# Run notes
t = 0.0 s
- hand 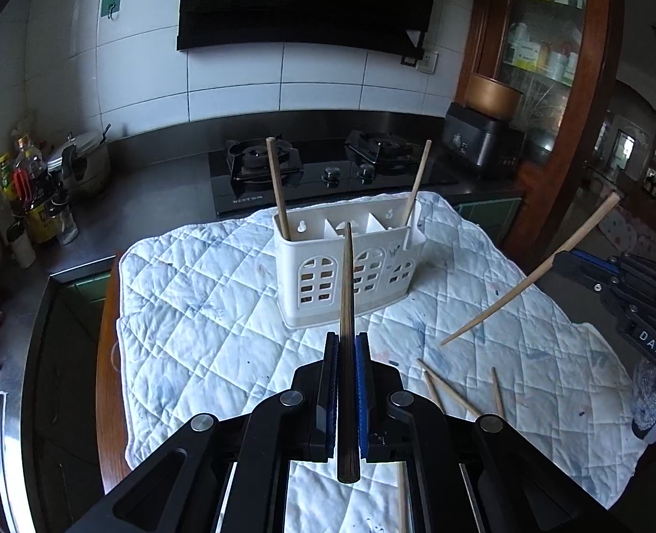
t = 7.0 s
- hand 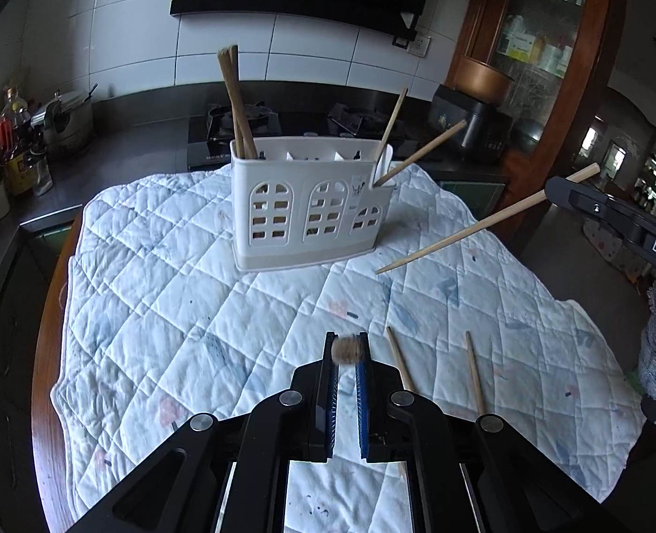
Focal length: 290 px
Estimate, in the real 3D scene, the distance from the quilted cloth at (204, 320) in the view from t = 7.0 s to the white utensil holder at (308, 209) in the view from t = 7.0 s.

6 inches

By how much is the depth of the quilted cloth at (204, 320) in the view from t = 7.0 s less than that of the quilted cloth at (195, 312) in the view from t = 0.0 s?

4 inches

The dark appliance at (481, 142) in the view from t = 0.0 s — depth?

34 inches

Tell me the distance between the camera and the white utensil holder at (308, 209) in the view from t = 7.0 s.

12 inches

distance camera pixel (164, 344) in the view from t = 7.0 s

10 inches

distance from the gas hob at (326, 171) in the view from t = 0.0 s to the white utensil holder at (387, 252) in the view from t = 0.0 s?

19 inches

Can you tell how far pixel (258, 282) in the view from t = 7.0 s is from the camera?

13 inches

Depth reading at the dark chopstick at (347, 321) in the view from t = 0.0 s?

5 inches

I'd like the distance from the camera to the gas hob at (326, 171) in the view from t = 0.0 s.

29 inches

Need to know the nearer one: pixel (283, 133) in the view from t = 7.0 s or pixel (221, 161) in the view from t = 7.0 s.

Pixel (221, 161) in the view from t = 7.0 s

